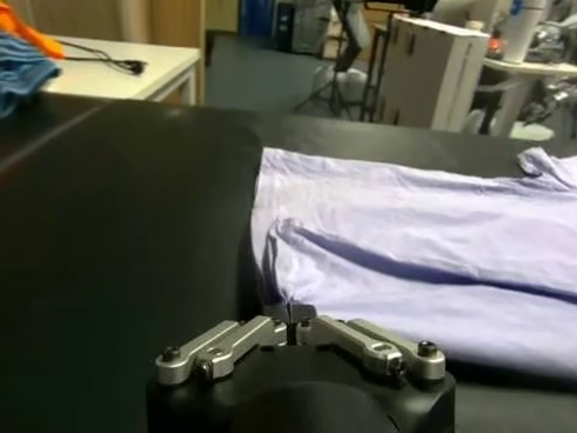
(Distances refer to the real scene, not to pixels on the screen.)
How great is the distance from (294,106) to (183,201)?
11.033ft

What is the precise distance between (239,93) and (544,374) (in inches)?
150.98

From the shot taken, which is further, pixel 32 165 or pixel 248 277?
pixel 32 165

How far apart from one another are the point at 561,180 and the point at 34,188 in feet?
1.907

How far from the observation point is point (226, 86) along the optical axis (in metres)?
3.969

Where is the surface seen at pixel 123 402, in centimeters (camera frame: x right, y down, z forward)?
(-8.5, 9.6, 19.4)

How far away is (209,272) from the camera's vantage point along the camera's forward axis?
287 mm

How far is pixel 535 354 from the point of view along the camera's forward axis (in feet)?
0.853

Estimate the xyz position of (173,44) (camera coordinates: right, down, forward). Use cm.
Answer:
(-61.8, -92.1, 203.7)

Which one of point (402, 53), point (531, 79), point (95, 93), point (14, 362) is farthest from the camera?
point (402, 53)

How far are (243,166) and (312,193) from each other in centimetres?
10.5

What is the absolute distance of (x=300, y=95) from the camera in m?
3.905

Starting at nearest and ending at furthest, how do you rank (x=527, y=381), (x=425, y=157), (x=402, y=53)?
(x=527, y=381), (x=425, y=157), (x=402, y=53)

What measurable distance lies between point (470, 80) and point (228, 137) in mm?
1035

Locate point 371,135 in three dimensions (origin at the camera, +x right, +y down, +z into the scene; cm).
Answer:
(12.3, -11.9, 57.9)

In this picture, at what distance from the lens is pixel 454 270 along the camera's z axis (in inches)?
11.66

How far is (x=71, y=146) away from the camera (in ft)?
1.469

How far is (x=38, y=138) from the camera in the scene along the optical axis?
458 millimetres

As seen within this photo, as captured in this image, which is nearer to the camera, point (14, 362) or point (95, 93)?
point (14, 362)

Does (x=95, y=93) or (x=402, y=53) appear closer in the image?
(x=95, y=93)

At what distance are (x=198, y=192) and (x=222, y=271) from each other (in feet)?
0.406

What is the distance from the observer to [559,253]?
330mm

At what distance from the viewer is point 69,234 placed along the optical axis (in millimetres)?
306
